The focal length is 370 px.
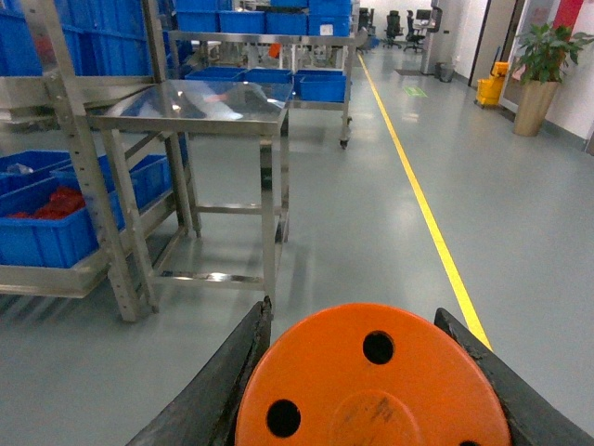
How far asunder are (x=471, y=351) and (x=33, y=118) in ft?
3.94

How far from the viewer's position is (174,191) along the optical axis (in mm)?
1860

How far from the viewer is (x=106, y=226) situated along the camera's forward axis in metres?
1.21

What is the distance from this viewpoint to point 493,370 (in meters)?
0.07

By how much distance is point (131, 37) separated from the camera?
143.4 cm

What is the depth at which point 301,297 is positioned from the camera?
1622 mm

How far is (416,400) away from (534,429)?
19mm

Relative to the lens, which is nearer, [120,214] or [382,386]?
[382,386]

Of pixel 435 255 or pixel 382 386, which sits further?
pixel 435 255

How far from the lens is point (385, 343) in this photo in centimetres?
6.9

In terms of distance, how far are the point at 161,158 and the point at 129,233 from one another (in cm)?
73.3

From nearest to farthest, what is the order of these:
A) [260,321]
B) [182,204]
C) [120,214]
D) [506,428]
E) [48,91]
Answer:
[506,428]
[260,321]
[48,91]
[120,214]
[182,204]

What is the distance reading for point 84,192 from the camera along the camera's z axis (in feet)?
3.73

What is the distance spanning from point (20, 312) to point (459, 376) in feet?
6.15

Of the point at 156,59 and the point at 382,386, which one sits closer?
the point at 382,386

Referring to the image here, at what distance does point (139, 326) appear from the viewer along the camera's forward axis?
1.46m

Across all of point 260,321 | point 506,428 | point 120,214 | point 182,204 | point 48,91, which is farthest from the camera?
point 182,204

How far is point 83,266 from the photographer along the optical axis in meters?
1.17

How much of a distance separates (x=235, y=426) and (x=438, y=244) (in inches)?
82.56

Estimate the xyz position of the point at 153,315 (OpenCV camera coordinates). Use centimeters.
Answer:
(-59.7, 33.8, 150.8)

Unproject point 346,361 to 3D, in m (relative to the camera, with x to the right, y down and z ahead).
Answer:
(0.008, 0.023, 0.067)

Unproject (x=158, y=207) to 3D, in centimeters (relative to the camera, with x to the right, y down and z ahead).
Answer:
(-66.5, -11.2, 173.4)
